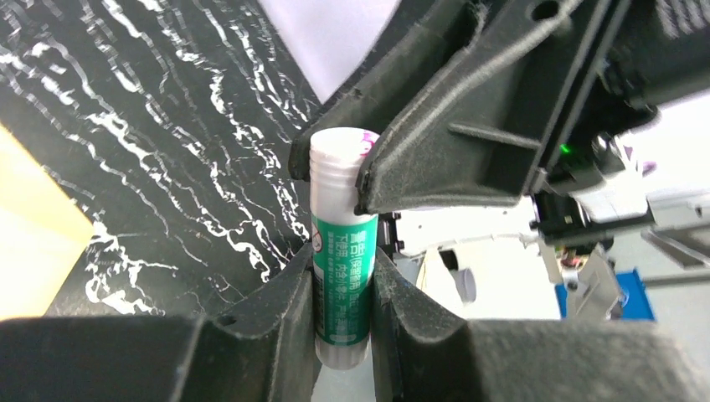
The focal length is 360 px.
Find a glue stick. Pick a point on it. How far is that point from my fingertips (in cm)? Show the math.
Where the fingertips would meet: at (342, 247), depth ≈ 14.9 cm
Glue stick: at (343, 234), depth ≈ 10.1 cm
Ahead = object depth - fingertip depth = 10.1 - 14.9 = -4.8 cm
Right of the fingertips ≈ 0.1 cm
Down from the fingertips ≈ -0.9 cm
Straight-line distance = √(ahead² + right² + down²) = √((-4.8)² + 0.1² + (-0.9)²) = 4.9 cm
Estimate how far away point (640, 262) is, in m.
2.533
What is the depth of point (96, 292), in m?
0.330
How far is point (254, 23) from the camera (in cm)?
62.2
